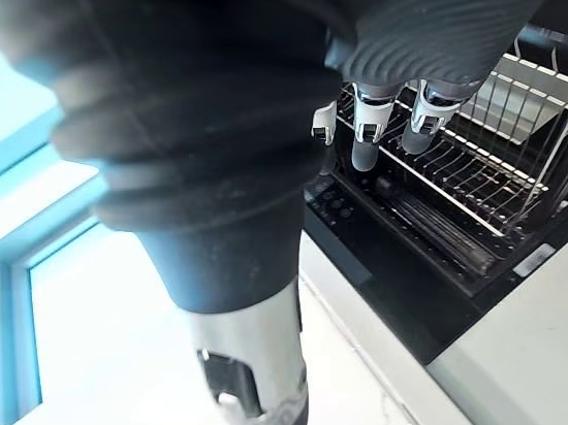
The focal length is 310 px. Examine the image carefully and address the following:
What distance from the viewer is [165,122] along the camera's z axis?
0.153 feet

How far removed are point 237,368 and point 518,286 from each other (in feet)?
1.435

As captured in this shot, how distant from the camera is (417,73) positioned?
91mm

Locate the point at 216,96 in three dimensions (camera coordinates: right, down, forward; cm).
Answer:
(-1.0, -1.7, 4.5)

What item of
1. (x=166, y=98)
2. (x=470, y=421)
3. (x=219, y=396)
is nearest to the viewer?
(x=166, y=98)

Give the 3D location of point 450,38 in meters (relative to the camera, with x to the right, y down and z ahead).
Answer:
(0.041, -0.043, 0.077)

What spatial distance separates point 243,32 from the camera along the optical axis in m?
0.046

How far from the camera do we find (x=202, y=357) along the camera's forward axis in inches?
2.57

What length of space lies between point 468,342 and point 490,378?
0.040m

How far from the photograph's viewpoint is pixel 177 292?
0.061 meters

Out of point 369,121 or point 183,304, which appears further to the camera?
point 369,121

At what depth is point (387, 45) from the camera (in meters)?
0.076

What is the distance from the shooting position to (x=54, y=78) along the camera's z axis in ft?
0.155

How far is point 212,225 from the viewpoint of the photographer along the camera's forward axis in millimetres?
53

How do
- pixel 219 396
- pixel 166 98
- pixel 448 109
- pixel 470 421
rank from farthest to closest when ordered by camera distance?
pixel 470 421 → pixel 448 109 → pixel 219 396 → pixel 166 98

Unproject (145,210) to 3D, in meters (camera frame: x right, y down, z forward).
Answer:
(-0.023, 0.000, 0.052)

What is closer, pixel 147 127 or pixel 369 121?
pixel 147 127

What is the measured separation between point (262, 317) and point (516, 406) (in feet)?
1.317

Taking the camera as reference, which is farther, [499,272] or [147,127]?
[499,272]

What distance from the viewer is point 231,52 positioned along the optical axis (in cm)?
4.5

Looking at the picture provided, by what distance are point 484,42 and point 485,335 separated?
15.14 inches

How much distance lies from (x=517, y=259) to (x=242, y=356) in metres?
0.454
